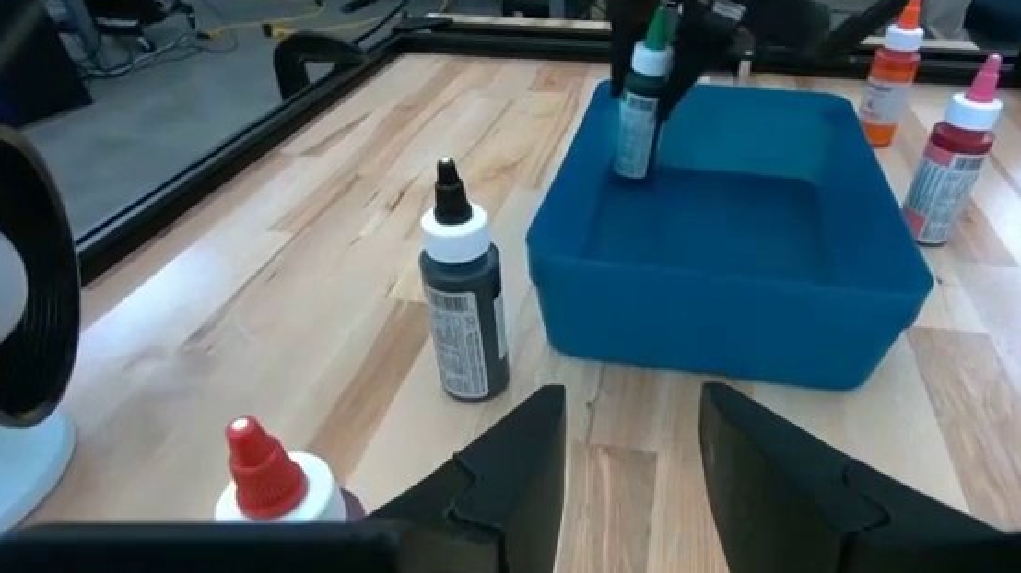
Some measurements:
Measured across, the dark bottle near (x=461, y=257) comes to 3.3 centimeters.
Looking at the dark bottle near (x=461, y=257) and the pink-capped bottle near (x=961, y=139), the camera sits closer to the dark bottle.
